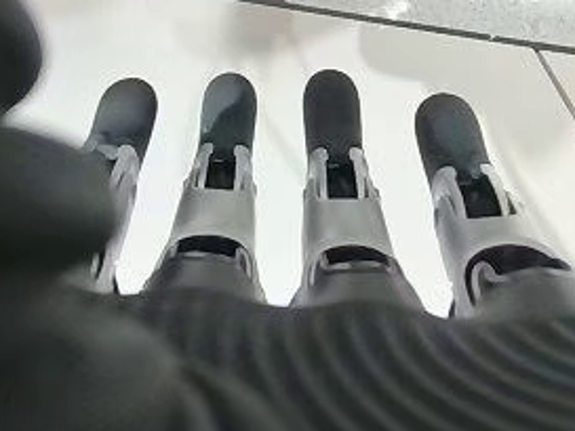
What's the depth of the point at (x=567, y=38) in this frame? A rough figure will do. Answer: 52 cm
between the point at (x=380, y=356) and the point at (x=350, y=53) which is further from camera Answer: The point at (x=350, y=53)
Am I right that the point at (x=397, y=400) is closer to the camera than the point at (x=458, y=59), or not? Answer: Yep
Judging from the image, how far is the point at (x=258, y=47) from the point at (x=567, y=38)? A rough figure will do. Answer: 28 cm
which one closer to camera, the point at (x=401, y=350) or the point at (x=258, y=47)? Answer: The point at (x=401, y=350)
